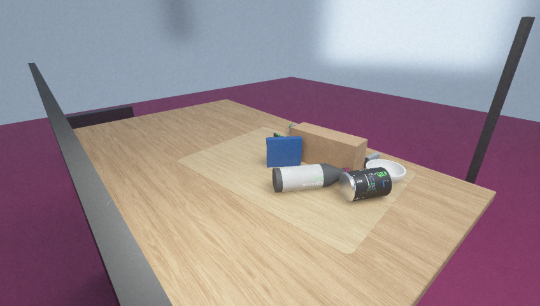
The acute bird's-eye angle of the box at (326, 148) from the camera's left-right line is 43 deg.
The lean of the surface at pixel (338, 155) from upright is 0 deg.
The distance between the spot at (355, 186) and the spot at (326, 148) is 18 cm.
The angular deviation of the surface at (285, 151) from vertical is 0 deg.
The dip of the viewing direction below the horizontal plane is 25 deg.
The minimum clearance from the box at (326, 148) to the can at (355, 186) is 4 cm.
